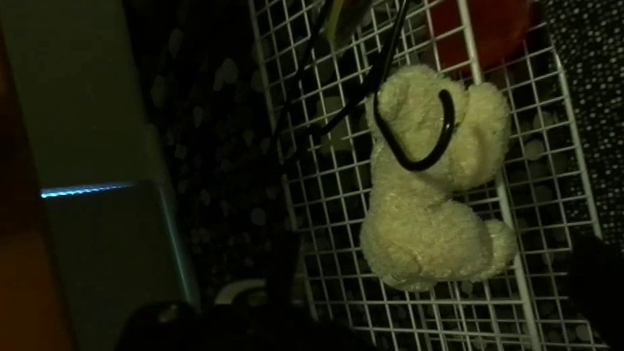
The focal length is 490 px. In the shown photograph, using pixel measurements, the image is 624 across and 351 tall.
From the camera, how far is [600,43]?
0.476 meters

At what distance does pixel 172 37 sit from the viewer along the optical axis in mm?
1244

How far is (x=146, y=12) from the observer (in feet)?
4.312

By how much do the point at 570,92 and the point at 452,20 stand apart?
0.194m

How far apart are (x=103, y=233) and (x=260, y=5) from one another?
900mm

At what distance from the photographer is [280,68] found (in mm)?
549

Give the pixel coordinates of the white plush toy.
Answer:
(429, 235)

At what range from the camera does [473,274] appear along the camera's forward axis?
350mm

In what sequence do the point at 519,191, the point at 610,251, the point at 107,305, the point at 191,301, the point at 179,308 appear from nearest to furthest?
the point at 179,308, the point at 610,251, the point at 519,191, the point at 107,305, the point at 191,301

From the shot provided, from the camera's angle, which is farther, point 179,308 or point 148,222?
point 148,222

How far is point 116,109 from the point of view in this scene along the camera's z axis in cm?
137.4

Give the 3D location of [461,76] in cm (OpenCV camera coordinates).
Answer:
(11.8, -7.8, 38.5)

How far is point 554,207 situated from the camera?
1.784 ft

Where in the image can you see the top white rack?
(526,303)

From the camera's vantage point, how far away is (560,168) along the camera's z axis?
53.4 centimetres

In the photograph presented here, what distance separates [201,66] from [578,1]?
34.22 inches

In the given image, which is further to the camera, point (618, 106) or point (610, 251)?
point (618, 106)

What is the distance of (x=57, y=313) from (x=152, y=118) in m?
1.241

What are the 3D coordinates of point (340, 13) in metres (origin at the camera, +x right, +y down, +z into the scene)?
(0.025, -0.137, 0.420)
